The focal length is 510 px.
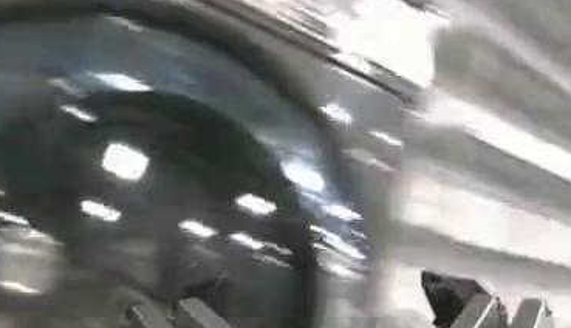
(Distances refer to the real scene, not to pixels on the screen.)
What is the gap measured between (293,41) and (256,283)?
259mm

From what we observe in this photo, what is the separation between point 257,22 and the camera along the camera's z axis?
19.72 inches

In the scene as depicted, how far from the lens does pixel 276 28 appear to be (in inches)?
20.13

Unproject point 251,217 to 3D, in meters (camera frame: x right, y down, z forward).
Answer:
(-0.036, 0.056, 0.546)

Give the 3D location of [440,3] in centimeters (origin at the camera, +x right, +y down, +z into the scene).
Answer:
(54.0, -55.7, 176.2)

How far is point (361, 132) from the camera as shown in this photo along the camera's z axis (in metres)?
0.604

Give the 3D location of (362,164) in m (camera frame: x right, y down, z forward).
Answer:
(0.093, 0.001, 0.611)

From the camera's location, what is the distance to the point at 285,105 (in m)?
0.538

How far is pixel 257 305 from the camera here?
56.0 cm

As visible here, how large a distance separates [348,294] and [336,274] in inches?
1.34

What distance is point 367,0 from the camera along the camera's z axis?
1.922 feet

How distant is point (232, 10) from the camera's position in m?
0.485

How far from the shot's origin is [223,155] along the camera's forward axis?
1.717 ft

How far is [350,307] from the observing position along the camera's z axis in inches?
24.19
